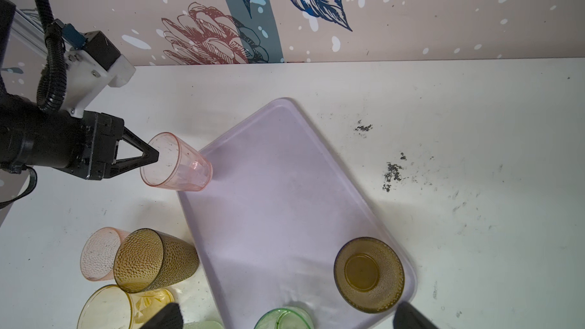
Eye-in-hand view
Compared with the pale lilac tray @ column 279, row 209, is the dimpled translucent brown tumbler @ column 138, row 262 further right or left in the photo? left
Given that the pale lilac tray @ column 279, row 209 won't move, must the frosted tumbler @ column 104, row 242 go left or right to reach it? right
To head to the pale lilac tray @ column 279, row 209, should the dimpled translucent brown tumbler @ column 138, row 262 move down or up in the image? up
